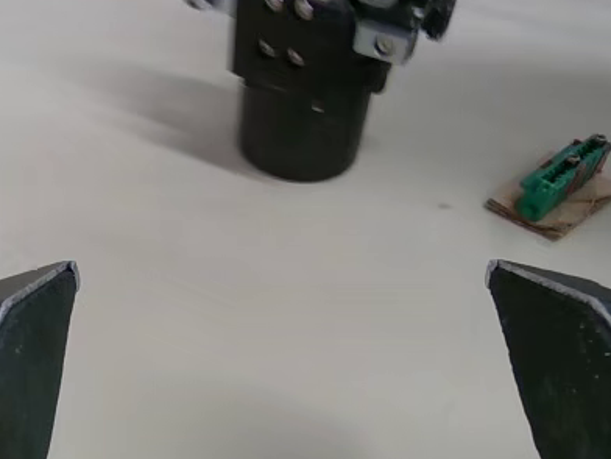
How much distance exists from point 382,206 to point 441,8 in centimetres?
6.4

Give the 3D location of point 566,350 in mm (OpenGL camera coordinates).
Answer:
(34, -16, -84)

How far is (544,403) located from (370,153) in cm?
15.7

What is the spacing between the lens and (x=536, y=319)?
0.092 metres

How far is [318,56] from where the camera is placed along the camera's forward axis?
0.184 metres

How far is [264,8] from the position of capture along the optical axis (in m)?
0.181

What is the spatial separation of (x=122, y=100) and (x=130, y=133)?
23mm

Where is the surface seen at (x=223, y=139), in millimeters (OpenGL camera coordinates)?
(-31, 34, -228)

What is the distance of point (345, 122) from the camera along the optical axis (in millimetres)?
205

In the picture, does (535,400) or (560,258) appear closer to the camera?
(535,400)

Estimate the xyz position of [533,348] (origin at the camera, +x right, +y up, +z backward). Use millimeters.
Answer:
(33, -17, -93)

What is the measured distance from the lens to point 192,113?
0.238 metres

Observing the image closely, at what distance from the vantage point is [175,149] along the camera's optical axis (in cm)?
21.9

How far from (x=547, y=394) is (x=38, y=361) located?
0.070 metres

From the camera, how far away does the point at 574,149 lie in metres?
0.237

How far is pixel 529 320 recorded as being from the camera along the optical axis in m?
0.095

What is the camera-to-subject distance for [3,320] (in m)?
0.070

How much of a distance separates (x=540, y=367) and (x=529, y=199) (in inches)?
5.37

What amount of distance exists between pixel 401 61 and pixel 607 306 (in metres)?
0.117

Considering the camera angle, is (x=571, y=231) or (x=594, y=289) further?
(x=571, y=231)
